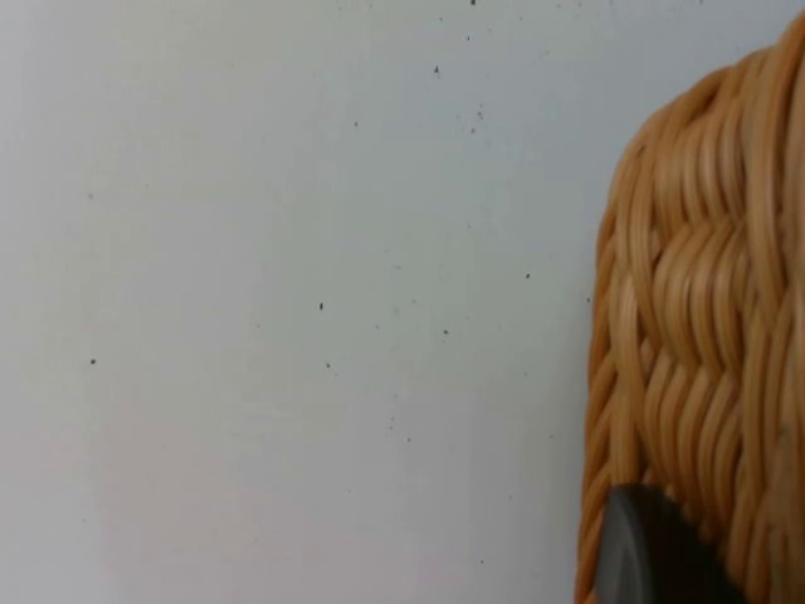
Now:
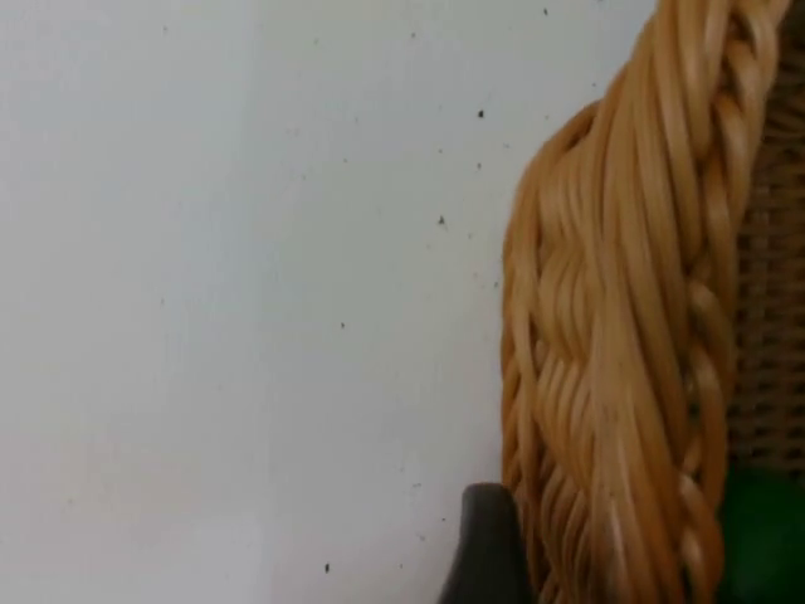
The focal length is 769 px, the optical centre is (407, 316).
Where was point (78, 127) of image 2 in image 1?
out of view
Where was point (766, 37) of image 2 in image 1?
out of view
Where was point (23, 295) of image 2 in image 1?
[122, 39]
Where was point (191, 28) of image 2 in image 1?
out of view
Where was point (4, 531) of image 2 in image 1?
[79, 206]
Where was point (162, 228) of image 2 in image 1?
[224, 21]
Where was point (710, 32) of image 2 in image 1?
out of view
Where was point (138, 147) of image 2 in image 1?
out of view
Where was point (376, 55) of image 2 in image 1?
out of view
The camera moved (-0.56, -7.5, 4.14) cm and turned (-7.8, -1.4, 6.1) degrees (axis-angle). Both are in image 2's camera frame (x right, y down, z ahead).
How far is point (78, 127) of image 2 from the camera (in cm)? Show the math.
In image 1: out of view, so can't triangulate
Depth by eye ≈ 12.7 cm
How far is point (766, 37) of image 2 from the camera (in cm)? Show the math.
In image 1: out of view, so can't triangulate
Depth by eye ≈ 10.1 cm
